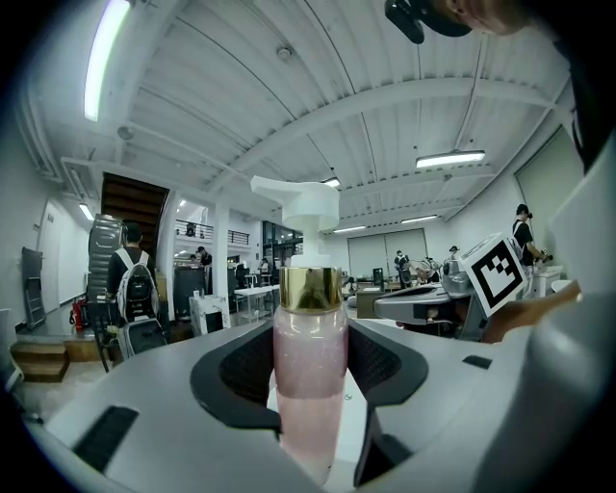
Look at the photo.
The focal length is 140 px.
What's the camera depth reading for the surface at (x=218, y=183)?
A) 2.2 m
B) 6.3 m
C) 3.7 m
-> A
am i right that the surface at (x=319, y=142) is further from camera than the surface at (x=387, y=314)
A) Yes
B) No
-> A
Along the viewing direction, how far away is the surface at (x=391, y=176)?
A) 1.5 m
B) 2.5 m
-> B
I want to know how far the surface at (x=319, y=142) is from the surface at (x=387, y=314).
A) 2.2 m
B) 4.2 m
C) 7.8 m
D) 14.6 m
-> A
